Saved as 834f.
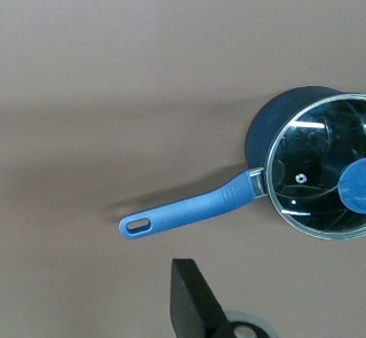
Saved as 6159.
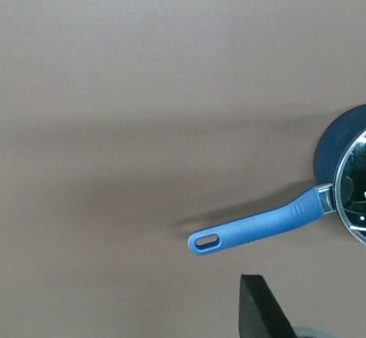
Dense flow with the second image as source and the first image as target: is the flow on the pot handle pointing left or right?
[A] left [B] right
A

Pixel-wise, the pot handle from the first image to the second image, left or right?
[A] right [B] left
A

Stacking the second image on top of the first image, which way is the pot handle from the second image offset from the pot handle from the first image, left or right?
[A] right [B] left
A

